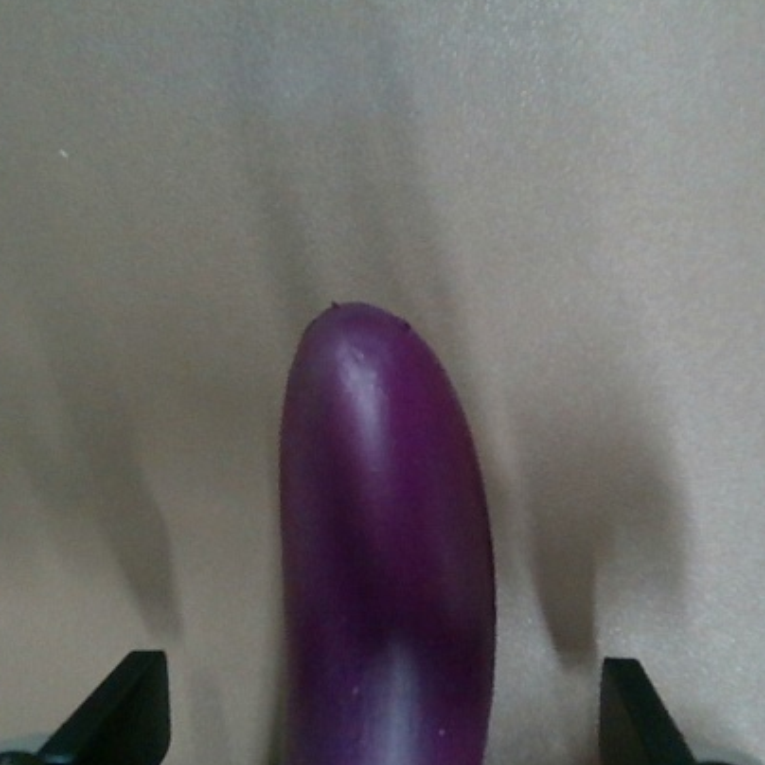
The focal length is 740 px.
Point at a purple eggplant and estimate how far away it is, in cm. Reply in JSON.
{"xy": [381, 491], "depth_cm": 11.7}
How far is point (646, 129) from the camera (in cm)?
13.9
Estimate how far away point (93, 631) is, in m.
0.167
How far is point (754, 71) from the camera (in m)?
0.136
